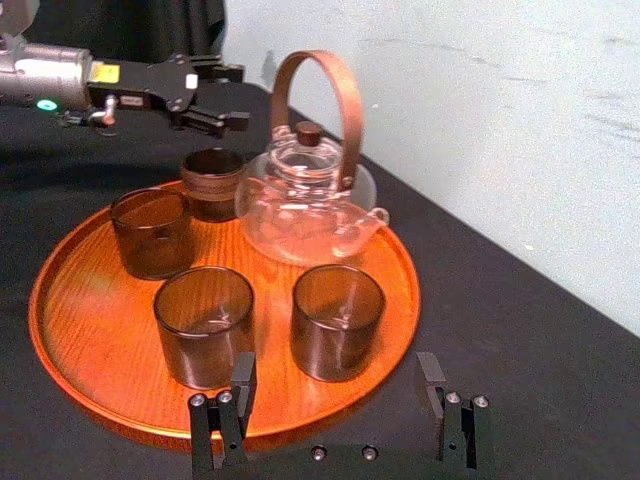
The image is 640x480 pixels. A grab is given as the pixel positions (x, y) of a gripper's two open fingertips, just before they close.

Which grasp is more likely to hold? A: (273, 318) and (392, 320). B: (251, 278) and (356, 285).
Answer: A

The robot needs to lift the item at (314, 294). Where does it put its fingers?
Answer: [[276, 311], [392, 332]]

